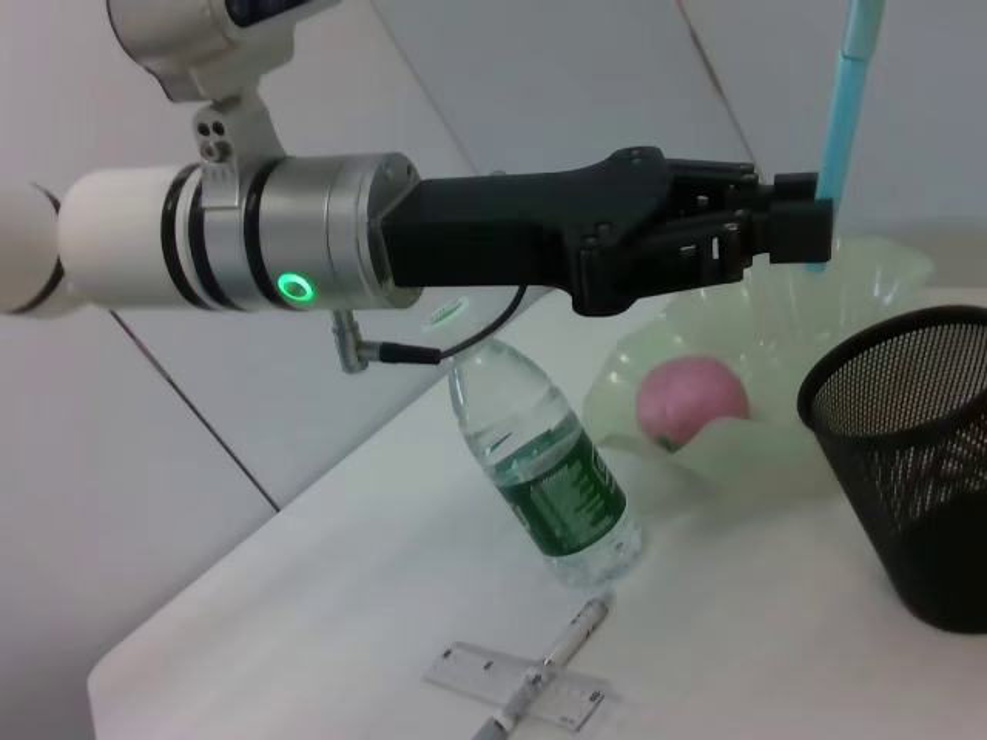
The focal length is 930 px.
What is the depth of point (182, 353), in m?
0.889
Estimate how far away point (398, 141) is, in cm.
97.1
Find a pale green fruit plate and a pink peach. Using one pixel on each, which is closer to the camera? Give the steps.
Pale green fruit plate: pixel (818, 324), depth ≈ 62.0 cm
Pink peach: pixel (691, 398), depth ≈ 55.2 cm
Compare the depths: 55.2 < 62.0
Closer to the camera: pink peach
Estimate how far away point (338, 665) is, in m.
0.620
